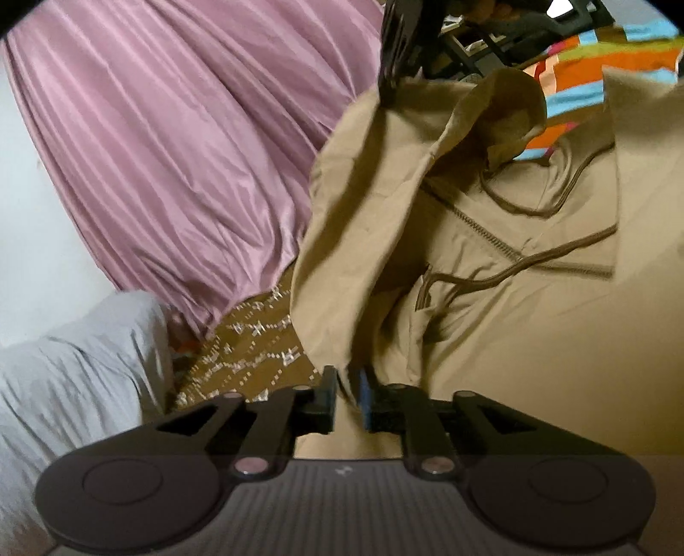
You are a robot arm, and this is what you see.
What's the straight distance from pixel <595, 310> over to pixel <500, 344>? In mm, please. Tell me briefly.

Around 57 millimeters.

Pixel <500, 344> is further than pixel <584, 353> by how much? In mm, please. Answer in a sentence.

Depth difference is 48 millimeters.

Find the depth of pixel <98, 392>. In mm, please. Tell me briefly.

Depth: 452 millimeters.

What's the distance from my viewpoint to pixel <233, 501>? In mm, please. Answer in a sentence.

That's 47 millimeters.

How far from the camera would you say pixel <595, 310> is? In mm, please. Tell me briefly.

About 121 millimeters from the camera.

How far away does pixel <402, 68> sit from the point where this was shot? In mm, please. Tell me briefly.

Looks like 207 millimeters.

